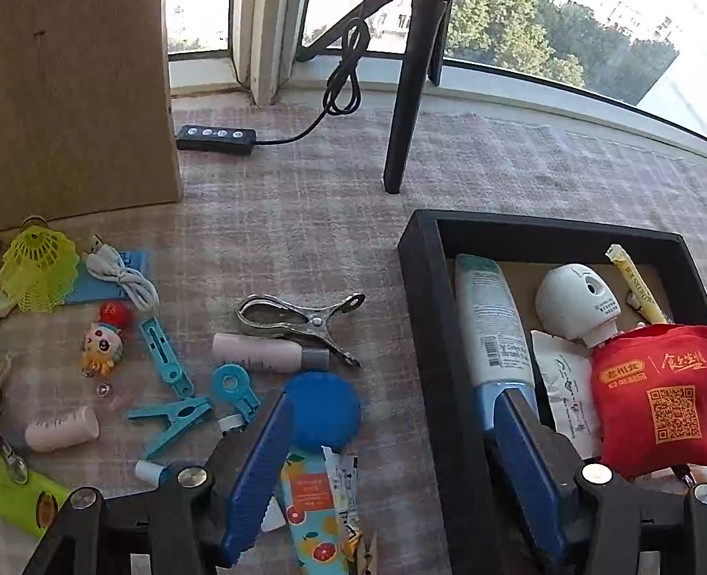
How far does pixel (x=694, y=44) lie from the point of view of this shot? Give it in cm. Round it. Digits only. 34
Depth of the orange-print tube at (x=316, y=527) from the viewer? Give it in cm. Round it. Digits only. 20
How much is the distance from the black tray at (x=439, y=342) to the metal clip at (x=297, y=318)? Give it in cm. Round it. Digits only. 9
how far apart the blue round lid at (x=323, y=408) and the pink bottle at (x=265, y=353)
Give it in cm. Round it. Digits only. 5
